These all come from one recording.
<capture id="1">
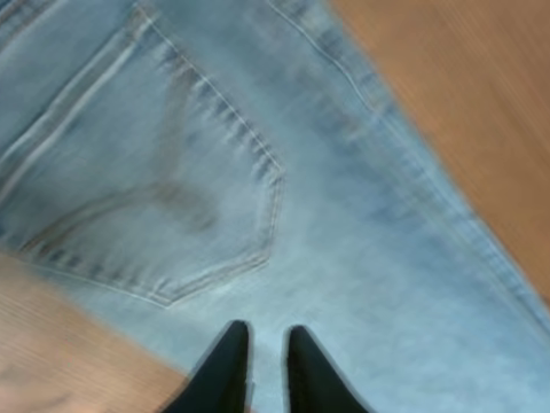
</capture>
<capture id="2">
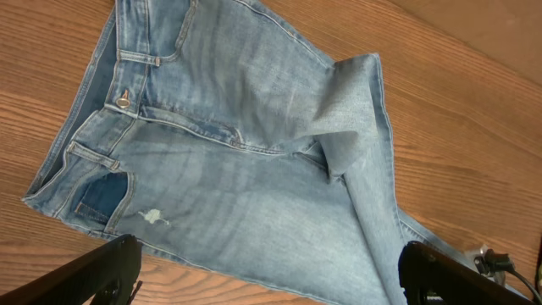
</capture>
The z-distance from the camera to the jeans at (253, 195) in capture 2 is 41.2 cm.
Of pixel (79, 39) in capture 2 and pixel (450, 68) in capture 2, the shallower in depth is pixel (79, 39) in capture 2.
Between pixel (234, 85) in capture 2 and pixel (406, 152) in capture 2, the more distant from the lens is pixel (406, 152) in capture 2.
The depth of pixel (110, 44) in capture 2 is 35.8 cm.
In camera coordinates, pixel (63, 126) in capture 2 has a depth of 33.6 cm.
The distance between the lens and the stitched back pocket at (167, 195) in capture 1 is 23.5 cm.
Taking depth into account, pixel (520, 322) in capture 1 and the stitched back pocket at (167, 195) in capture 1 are 36.3 cm apart.
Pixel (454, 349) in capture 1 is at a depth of 34.6 cm.
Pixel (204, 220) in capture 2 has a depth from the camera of 38.6 cm.
